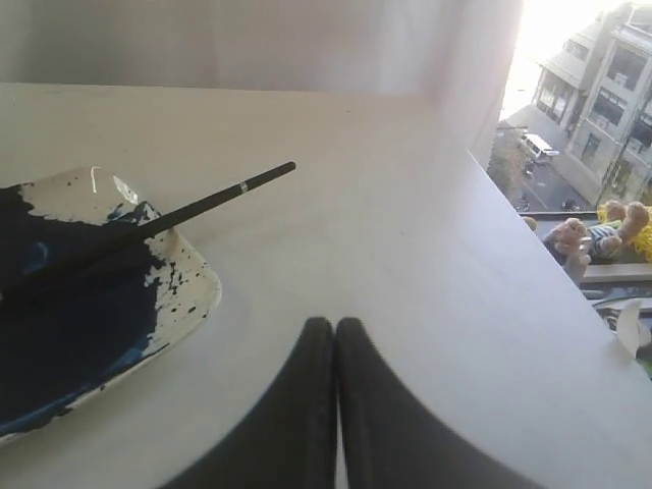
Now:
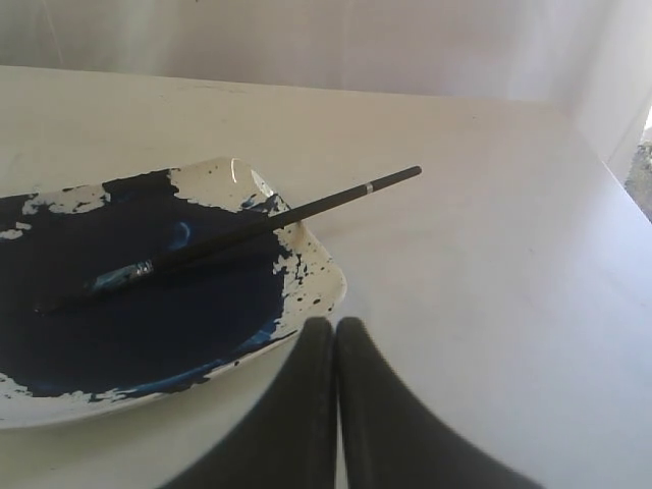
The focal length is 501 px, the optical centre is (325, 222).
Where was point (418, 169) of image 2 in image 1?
[292, 165]
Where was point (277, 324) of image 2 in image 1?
[150, 339]
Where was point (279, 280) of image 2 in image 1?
[152, 293]
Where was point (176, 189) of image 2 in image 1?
[31, 206]
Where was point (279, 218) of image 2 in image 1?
[150, 227]
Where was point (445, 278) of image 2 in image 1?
[324, 271]
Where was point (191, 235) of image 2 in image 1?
[49, 255]
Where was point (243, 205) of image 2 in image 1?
[110, 216]
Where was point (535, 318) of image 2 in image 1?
[407, 299]
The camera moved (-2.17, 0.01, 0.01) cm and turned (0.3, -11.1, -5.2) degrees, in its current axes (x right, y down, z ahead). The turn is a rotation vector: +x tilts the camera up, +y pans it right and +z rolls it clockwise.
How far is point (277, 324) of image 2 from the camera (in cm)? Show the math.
In image 1: (150, 339)
Lens distortion: small
Corrected for the turn = (150, 339) rotated by (-0.3, 11.1, 5.2) degrees = (244, 325)
Disparity in x = 244 - 277 = -33 px
Pixels from centre = 244 - 325 = -81 px
Depth = (focal length * move right - pixels from centre * move ahead) / disparity = (501 * (-2.17) - (-81) * 0.01) / (-33) = (-1087.17 - (-0.81)) / (-33) = -1086.36 / (-33) = 32.9 cm
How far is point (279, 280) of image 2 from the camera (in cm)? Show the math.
In image 1: (152, 293)
Lens distortion: small
Corrected for the turn = (152, 293) rotated by (-0.3, 11.1, 5.2) degrees = (249, 281)
Disparity in x = 249 - 279 = -30 px
Pixels from centre = 249 - 325 = -76 px
Depth = (focal length * move right - pixels from centre * move ahead) / disparity = (501 * (-2.17) - (-76) * 0.01) / (-30) = (-1087.17 - (-0.76)) / (-30) = -1086.41 / (-30) = 36.2 cm
